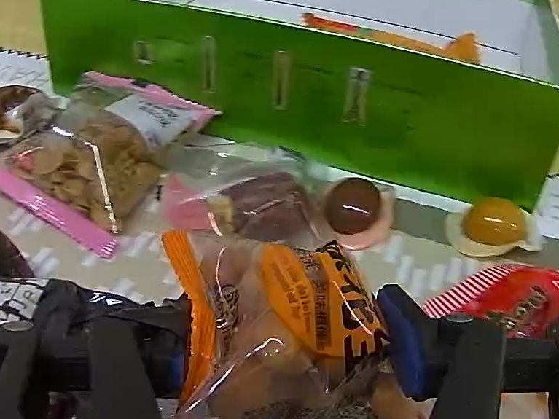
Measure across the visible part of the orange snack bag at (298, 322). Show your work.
Physical size ≈ 3.9 cm
Edges: (191, 329), (379, 318)
Size in pixels = √((379 − 191)² + (329 − 318)²) = 188 px
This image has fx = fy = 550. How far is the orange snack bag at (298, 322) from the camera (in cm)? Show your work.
Depth = focal length × physical size ÷ size in pixels = 550 × 3.9 ÷ 188 = 11.4 cm
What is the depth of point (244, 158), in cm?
26.6
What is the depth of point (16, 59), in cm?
34.4
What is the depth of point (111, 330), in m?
0.092
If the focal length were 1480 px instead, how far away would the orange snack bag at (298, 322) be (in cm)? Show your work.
Depth = focal length × physical size ÷ size in pixels = 1480 × 3.9 ÷ 188 = 30.7 cm
